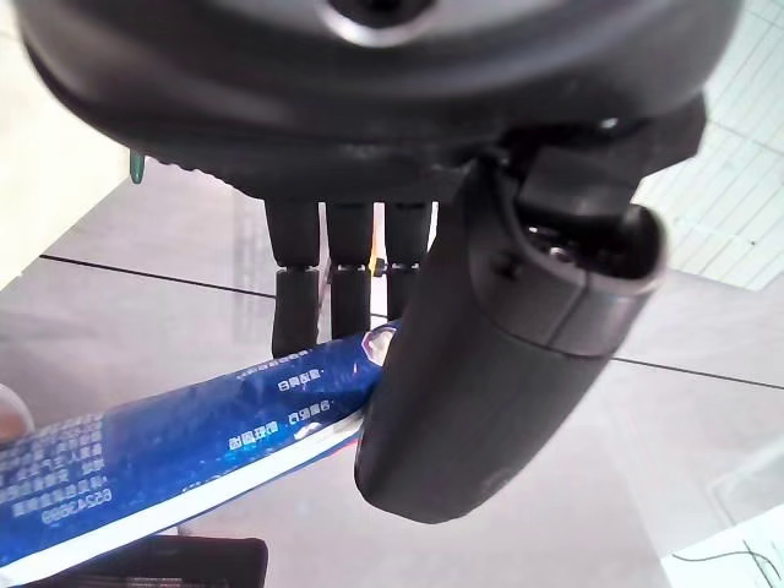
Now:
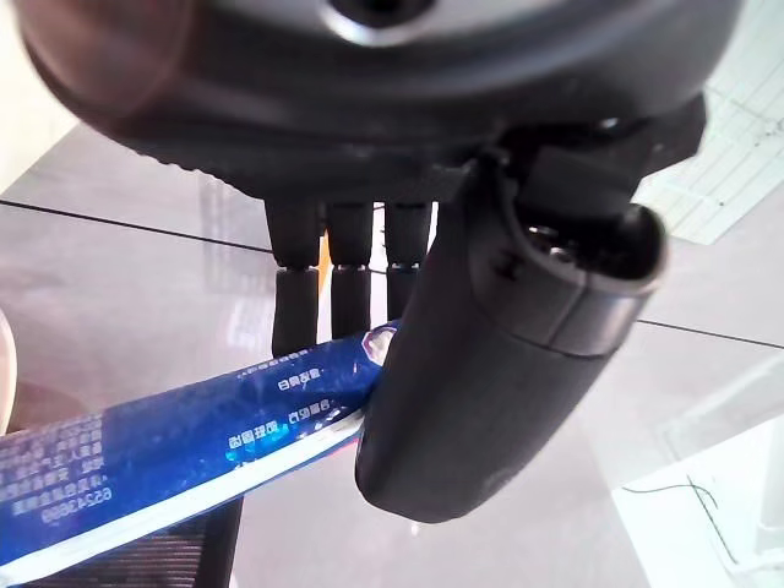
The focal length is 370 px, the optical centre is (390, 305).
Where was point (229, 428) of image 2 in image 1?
on the gripper
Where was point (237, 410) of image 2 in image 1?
on the gripper
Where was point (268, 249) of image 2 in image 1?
moved
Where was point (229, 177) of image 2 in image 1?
on the gripper
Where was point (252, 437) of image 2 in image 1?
on the gripper
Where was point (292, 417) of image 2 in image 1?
on the gripper
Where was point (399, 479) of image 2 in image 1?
on the gripper
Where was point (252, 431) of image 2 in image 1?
on the gripper
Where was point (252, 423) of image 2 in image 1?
on the gripper
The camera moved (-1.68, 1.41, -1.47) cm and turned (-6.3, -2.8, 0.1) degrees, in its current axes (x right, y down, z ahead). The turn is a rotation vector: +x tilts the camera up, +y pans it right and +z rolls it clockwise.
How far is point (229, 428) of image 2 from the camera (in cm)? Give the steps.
In image 1: it moves with the camera, so can't triangulate
Estimated depth ≈ 6.3 cm
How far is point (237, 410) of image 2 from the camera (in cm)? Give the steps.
In image 1: it moves with the camera, so can't triangulate
Estimated depth ≈ 5.9 cm
